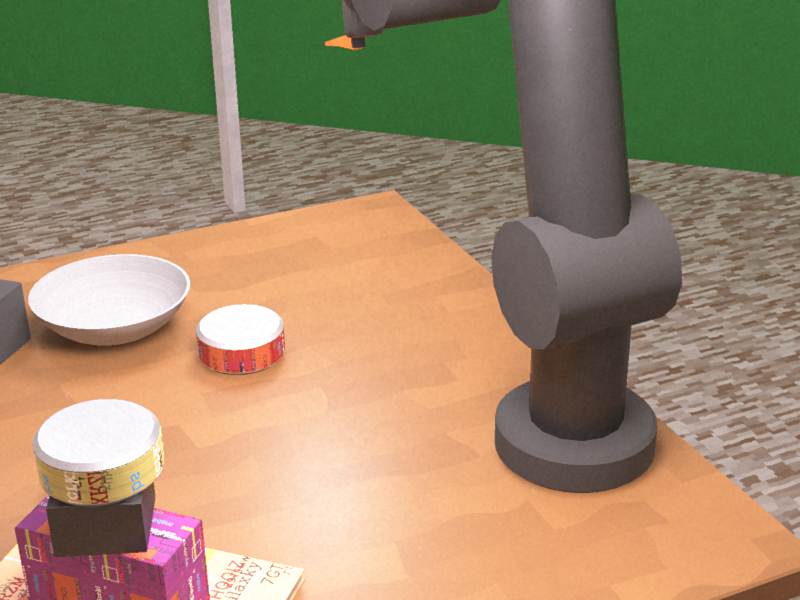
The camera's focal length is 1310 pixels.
### Of the two, the can at column 240, row 339 and the spot at pixel column 113, row 497, which one is farther back? Return JSON.
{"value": "can at column 240, row 339"}

### What's the straight distance from the spot at pixel column 348, row 251 over to the can at column 240, row 339 (metres)? Return JSON.
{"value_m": 0.28}

### I'd like the distance from the camera to the bowl at column 110, row 298. Report lengths in metres. Return JSON.
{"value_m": 1.38}

### Checking: how far is the spot at pixel column 214, row 425 from the spot at pixel column 173, row 310 (metres)? Return JSON.
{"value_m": 0.16}

### distance camera the spot at pixel column 555, row 373
Report lengths in metres. Return JSON.
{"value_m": 1.07}

### nearer the camera? the spot at pixel column 173, row 310 or the spot at pixel column 639, row 185
Return JSON.
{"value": "spot at pixel column 173, row 310"}

